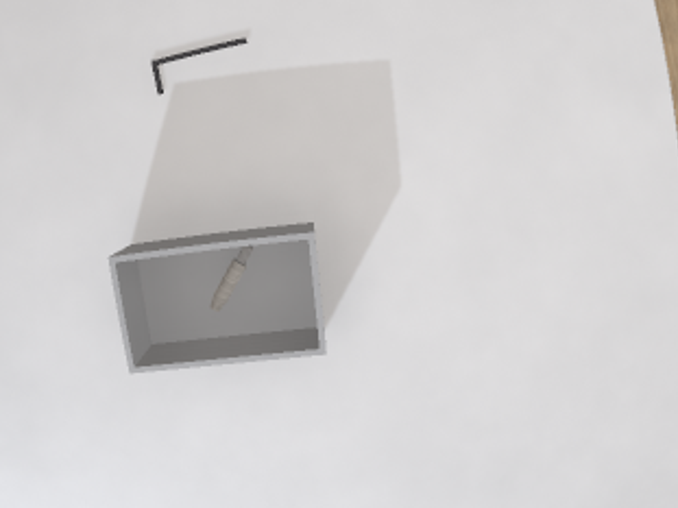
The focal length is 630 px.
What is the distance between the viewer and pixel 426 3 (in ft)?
1.078

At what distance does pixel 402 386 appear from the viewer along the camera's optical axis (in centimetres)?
36.4

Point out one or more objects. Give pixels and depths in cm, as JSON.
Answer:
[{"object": "hex key", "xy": [188, 53], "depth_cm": 32.4}, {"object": "plug", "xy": [229, 280], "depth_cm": 33.6}]

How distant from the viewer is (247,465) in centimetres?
36.7

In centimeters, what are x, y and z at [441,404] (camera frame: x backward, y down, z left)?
(-36.7, 9.0, -6.2)

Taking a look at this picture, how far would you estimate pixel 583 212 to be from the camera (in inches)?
13.84

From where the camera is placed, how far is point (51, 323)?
347 mm

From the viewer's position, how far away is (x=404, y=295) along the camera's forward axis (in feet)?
1.163

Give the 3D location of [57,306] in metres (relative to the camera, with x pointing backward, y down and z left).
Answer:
(-0.345, 0.027, 0.167)

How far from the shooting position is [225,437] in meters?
0.363

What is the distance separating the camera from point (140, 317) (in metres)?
0.333
